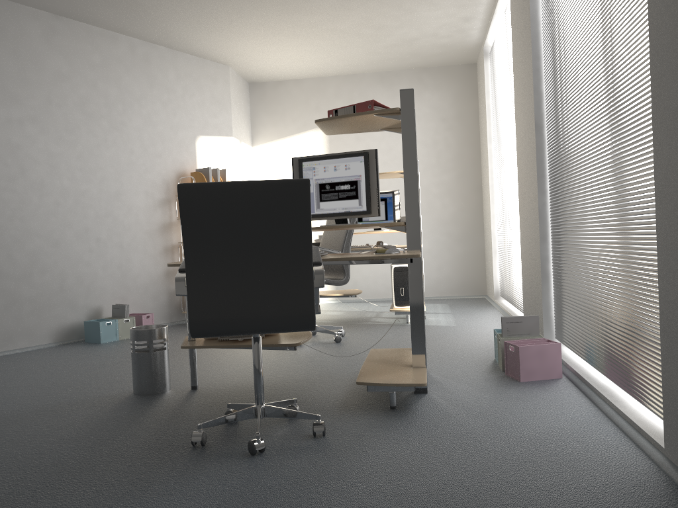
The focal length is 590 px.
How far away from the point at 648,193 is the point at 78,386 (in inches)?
128

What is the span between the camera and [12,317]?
4941 mm

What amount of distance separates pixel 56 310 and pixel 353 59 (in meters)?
4.32

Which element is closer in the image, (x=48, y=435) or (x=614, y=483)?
(x=614, y=483)

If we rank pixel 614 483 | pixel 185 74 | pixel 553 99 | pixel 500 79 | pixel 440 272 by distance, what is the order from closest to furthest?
1. pixel 614 483
2. pixel 553 99
3. pixel 500 79
4. pixel 185 74
5. pixel 440 272

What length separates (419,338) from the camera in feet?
9.89

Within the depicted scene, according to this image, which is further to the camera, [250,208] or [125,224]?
[125,224]

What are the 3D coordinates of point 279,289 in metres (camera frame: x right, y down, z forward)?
(-0.23, 0.14, 2.27)

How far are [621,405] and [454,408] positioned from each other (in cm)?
71

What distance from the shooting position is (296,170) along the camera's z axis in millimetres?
3424

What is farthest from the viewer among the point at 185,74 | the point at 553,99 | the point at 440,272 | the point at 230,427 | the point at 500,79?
the point at 440,272

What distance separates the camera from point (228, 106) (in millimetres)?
7068

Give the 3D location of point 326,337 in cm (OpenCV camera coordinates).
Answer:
(-10, 71, 498)

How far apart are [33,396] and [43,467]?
4.28 ft

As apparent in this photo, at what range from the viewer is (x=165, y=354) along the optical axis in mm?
3327

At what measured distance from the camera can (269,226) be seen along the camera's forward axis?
7.26 feet

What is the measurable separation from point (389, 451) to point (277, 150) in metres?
6.11

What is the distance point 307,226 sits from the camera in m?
2.23

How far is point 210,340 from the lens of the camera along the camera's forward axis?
10.8 ft

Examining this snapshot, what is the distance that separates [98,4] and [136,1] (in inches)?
13.4

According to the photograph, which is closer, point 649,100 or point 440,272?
point 649,100

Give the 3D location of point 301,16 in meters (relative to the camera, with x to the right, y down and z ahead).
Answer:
(-0.36, -2.29, 5.66)

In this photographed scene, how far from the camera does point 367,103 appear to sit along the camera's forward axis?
3124 millimetres
